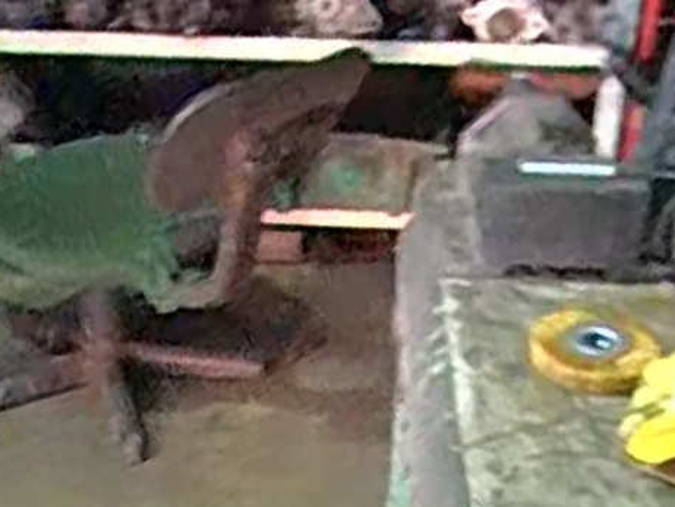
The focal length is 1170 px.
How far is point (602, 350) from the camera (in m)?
0.93
